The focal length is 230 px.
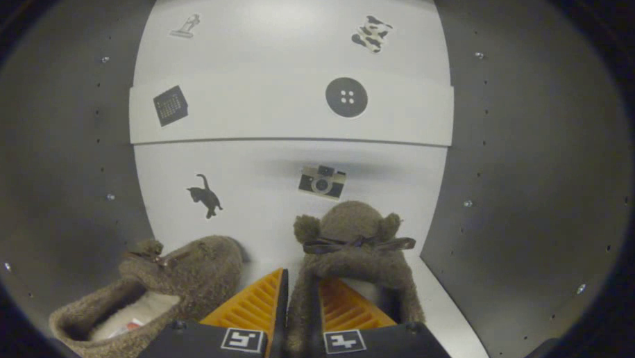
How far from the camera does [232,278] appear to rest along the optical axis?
16.7cm

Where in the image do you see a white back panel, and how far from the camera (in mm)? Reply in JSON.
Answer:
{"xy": [280, 68], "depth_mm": 181}

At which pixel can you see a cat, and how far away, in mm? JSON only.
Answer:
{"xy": [205, 197], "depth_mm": 210}

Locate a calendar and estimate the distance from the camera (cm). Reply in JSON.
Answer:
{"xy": [171, 105], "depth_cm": 17.9}

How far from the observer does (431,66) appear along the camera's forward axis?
7.30 inches

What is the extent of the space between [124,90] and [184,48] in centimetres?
8.2

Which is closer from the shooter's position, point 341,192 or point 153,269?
point 153,269

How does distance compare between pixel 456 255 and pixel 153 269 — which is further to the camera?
pixel 456 255

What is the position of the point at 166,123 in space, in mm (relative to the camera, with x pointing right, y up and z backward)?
(-148, 66, -184)

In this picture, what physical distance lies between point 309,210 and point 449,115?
18.4 centimetres

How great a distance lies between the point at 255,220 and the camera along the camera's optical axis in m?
0.220

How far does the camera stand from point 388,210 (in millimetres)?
224

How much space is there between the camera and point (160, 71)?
0.548 ft

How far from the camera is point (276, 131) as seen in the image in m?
0.196

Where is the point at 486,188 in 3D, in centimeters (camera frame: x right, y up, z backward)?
(14.3, -0.7, -15.3)

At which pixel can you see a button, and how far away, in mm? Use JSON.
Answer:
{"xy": [346, 97], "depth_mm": 191}

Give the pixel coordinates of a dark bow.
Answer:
(358, 244)

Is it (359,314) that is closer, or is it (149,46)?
(359,314)

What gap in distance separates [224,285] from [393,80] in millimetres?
254

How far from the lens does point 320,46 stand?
177 millimetres

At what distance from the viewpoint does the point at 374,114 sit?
0.644 feet

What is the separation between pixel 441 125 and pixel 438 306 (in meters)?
0.210
